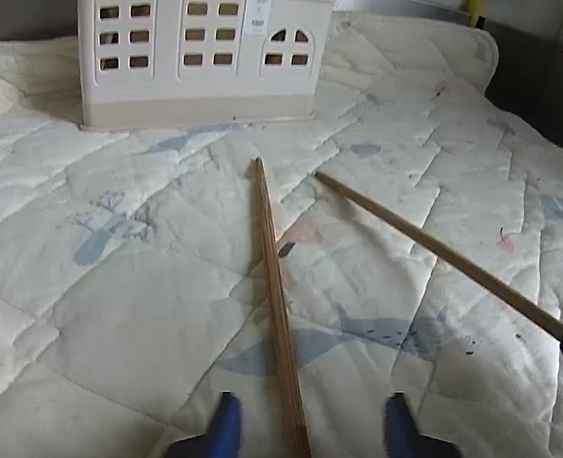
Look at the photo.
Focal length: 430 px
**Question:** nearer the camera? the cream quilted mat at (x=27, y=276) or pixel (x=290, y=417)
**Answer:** Closer: pixel (x=290, y=417)

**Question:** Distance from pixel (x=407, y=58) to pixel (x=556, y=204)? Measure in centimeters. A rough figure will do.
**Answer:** Close to 26 centimeters.

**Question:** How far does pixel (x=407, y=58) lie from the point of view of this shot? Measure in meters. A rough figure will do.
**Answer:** 0.47 meters, roughly.

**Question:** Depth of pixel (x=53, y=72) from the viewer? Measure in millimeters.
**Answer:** That's 347 millimeters.

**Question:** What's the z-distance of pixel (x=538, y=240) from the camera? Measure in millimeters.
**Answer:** 250 millimeters, roughly.

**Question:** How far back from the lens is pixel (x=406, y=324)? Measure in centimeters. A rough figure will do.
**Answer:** 18 centimeters.

